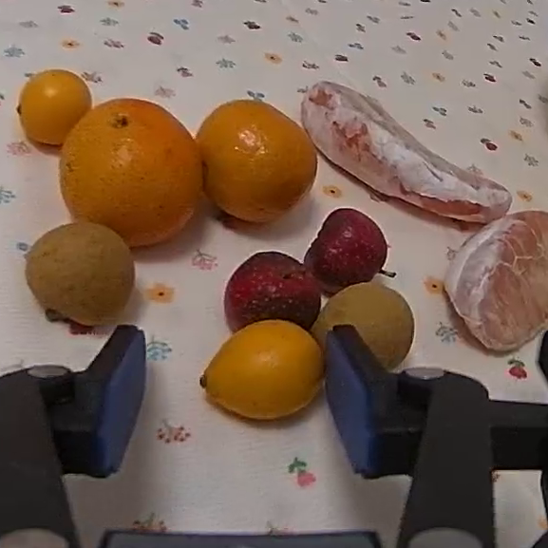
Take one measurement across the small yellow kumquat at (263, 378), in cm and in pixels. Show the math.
Actual size: about 2.6 cm
Endpoints: (243, 420), (292, 321)
Size in pixels = sqrt((292 - 243)^2 + (420 - 321)^2) = 110 px
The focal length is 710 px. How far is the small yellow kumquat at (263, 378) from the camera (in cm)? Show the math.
Distance = focal length * actual size / size in pixels = 710 * 2.6 / 110 = 16.8 cm
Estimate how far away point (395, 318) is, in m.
0.176
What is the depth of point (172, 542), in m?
0.061
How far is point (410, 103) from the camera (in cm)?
30.7
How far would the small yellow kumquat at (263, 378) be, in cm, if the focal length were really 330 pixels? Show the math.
Distance = focal length * actual size / size in pixels = 330 * 2.6 / 110 = 7.8 cm
